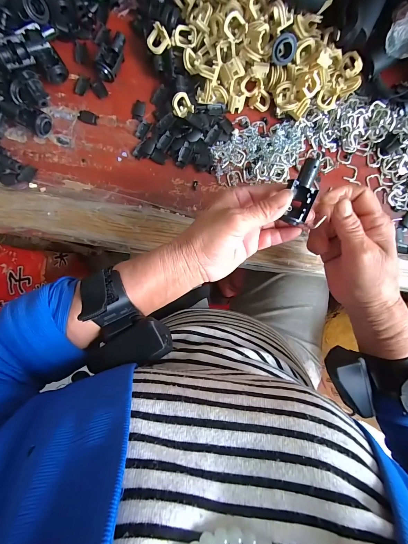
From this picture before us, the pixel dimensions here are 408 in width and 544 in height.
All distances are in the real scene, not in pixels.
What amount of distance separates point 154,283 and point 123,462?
0.409ft

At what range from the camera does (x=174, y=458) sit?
13.9 centimetres

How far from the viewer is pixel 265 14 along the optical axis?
11.17 inches

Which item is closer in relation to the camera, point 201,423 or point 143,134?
point 201,423

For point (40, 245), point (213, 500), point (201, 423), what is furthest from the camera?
point (40, 245)

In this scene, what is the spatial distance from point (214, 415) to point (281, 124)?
333 millimetres

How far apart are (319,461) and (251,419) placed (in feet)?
0.132

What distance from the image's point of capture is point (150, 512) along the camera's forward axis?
0.376 feet

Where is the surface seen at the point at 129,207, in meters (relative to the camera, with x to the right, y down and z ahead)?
(-0.090, -0.078, 0.307)

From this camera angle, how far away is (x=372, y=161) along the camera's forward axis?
1.101 feet

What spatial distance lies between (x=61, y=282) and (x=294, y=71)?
1.123ft

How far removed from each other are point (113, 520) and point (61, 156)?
35.2cm

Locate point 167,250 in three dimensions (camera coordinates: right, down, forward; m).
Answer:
(-0.031, -0.018, 0.217)

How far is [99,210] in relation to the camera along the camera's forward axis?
30.0cm

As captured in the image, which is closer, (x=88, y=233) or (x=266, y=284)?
(x=88, y=233)

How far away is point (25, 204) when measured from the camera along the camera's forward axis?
29.8cm

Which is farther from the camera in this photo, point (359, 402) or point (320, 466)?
point (359, 402)

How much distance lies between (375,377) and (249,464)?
174mm

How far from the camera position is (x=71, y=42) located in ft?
1.045

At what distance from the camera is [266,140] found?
1.053 ft

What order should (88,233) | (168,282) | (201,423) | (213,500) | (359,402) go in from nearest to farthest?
1. (213,500)
2. (201,423)
3. (168,282)
4. (359,402)
5. (88,233)

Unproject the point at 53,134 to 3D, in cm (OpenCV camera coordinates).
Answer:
(-18.6, -16.9, 31.7)

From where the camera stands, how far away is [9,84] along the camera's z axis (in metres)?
0.295
